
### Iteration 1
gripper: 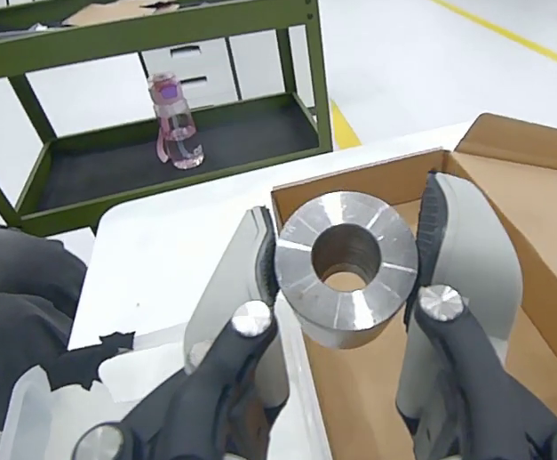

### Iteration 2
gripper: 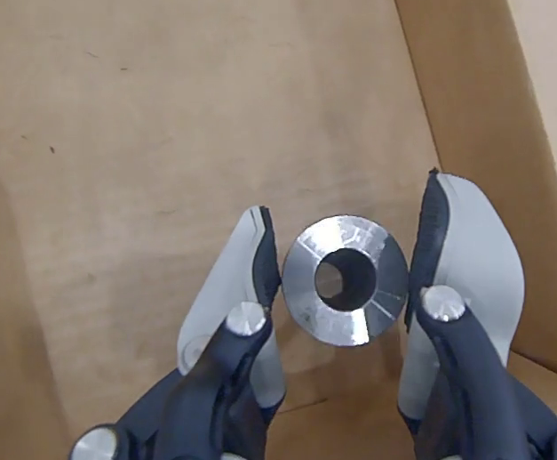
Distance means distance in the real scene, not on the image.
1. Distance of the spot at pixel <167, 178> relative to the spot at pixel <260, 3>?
About 0.084 m.
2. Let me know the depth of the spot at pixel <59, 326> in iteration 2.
About 0.179 m.
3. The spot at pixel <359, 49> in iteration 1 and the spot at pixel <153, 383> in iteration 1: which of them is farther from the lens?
The spot at pixel <359, 49> in iteration 1.
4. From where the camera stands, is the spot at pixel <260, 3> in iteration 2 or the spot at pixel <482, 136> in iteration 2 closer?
The spot at pixel <482, 136> in iteration 2.
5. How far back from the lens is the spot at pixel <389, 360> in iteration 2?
About 0.174 m.
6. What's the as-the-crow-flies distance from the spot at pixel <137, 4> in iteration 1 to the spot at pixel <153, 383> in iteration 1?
About 0.832 m.
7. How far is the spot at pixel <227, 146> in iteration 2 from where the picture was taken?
About 0.180 m.
